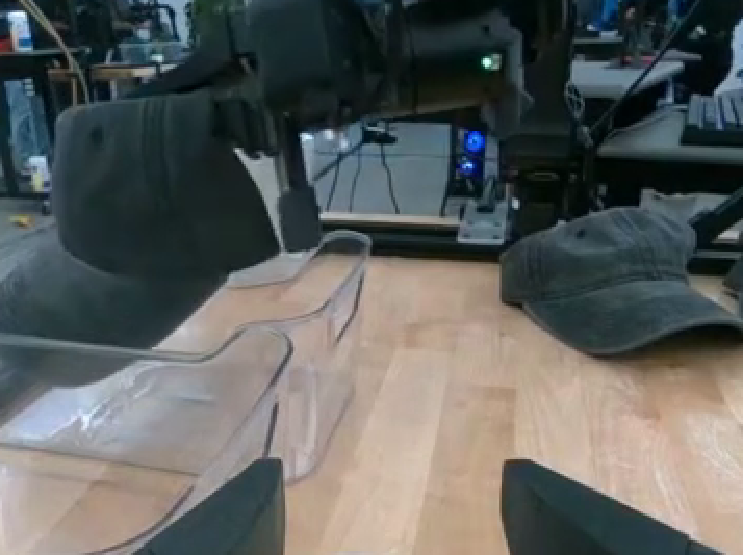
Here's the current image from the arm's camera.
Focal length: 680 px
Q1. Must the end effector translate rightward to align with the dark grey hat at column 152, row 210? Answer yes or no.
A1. no

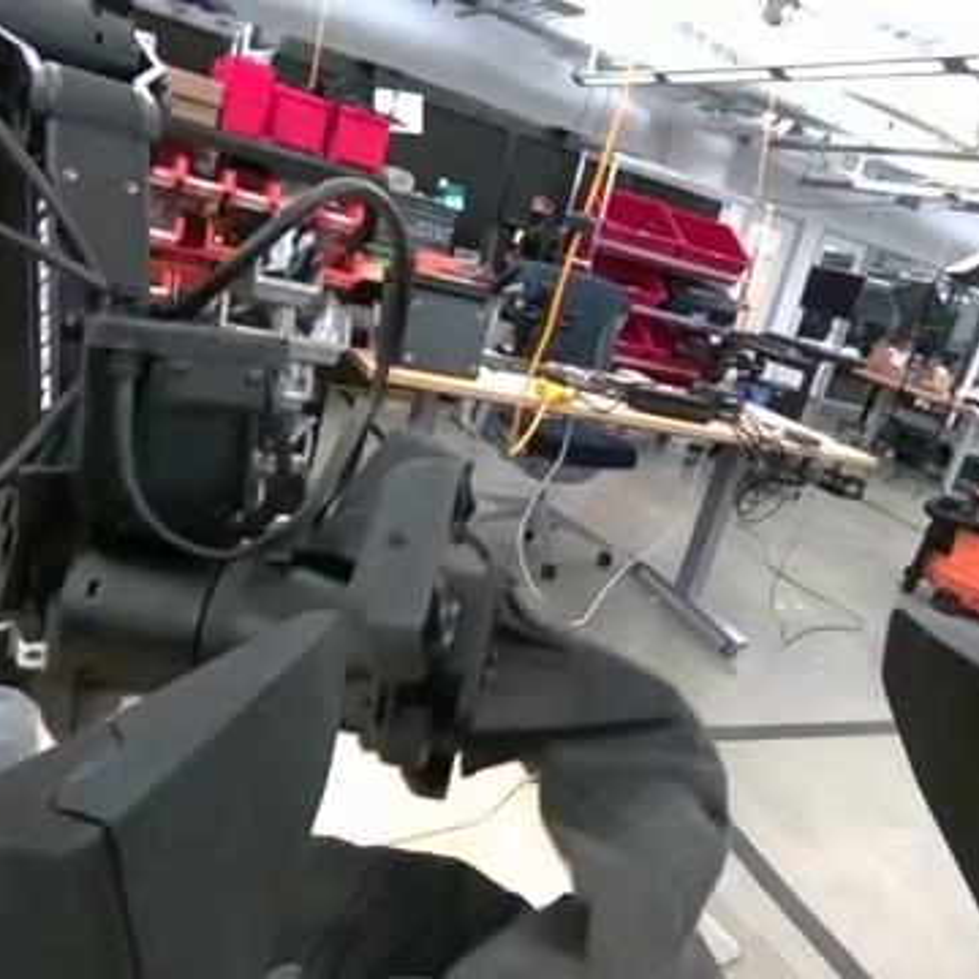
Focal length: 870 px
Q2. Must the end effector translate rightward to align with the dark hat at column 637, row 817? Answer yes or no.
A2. yes

